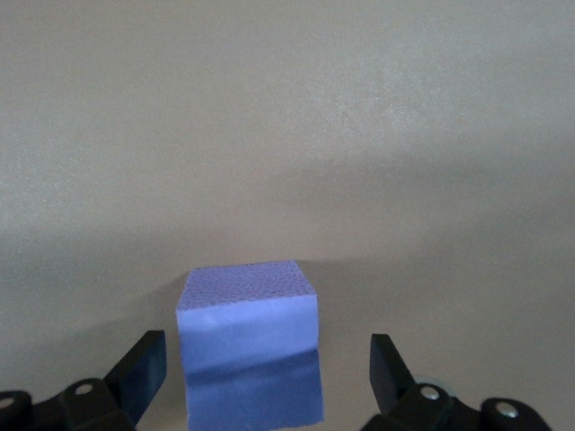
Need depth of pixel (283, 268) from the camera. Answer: roughly 188 millimeters
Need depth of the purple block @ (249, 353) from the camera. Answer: roughly 142 millimeters
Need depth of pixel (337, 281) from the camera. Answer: roughly 209 millimeters
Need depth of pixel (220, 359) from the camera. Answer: roughly 140 millimeters
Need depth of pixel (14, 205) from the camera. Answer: roughly 175 millimeters
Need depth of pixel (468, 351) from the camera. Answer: roughly 231 millimeters
